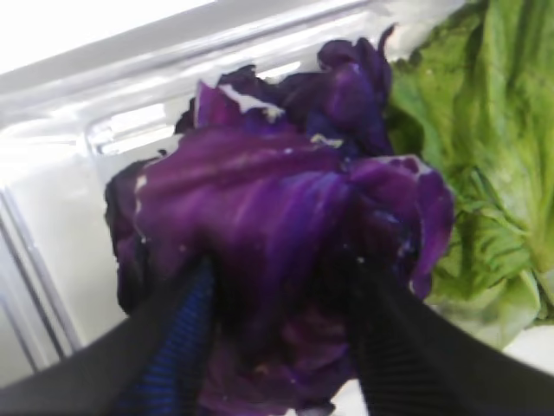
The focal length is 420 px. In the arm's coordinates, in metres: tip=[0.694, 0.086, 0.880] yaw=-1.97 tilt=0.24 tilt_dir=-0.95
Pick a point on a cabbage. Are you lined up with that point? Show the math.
Cabbage: at (286, 225)
Where the gripper would land: (281, 286)
Error right in the image ≈ 0.000 m
Error up in the image ≈ 0.022 m
Image right, in the arm's axes = (cos(yaw), sin(yaw)) = (cos(-1.97), sin(-1.97)) = (-0.389, -0.921)
Image up, in the arm's axes = (-sin(yaw), cos(yaw)) = (0.921, -0.389)
Move = error right · image right + error up · image up = 0.000 · (-0.389, -0.921) + 0.022 · (0.921, -0.389) = (0.020, -0.009) m
Goal = tip + move = (0.694, 0.086) + (0.020, -0.009) = (0.714, 0.077) m
Distance to move = √(0.020² + (-0.009)²) = 0.022 m
Lined up (within 0.02 m)? 0.022 ≥ 0.02, so no
